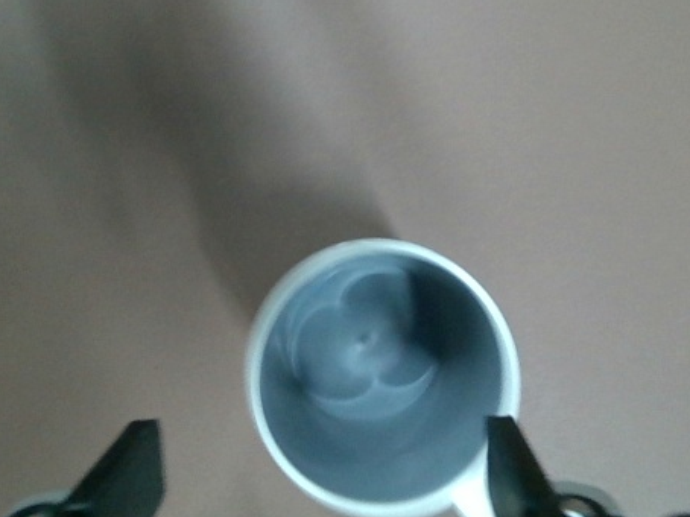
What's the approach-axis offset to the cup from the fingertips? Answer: 9.4 cm forward.
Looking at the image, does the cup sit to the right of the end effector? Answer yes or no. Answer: Yes
